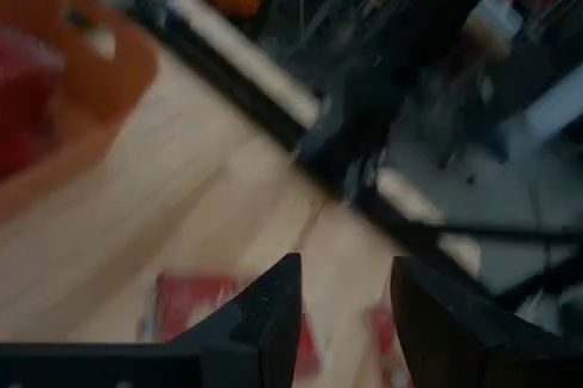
What translation, sideways and vertical only, points the jaws at the basket at (x=107, y=80) in mm?
=> 221 millimeters left / 46 millimeters up
how far ahead of the gripper tips is the basket at (x=107, y=80) along its axis
(Unit: mm)
=> approx. 303 millimeters
